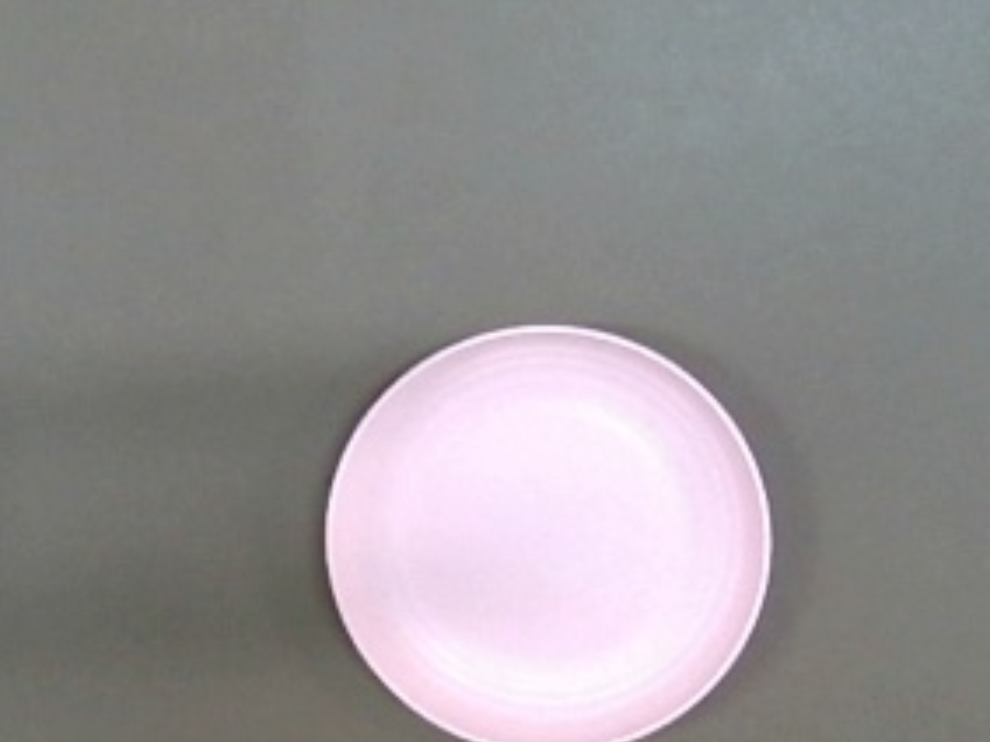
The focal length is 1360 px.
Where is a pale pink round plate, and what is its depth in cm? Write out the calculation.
Pixel: (543, 537)
Edges: (323, 540), (771, 540)
Span in pixels = 771 - 323 = 448 px
True span: about 19.7 cm
Depth = focal length * true span / span in pixels = 1360 * 19.7 / 448 = 59.8 cm
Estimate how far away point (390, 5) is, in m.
0.58
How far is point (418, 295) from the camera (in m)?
0.61
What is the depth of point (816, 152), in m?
0.58
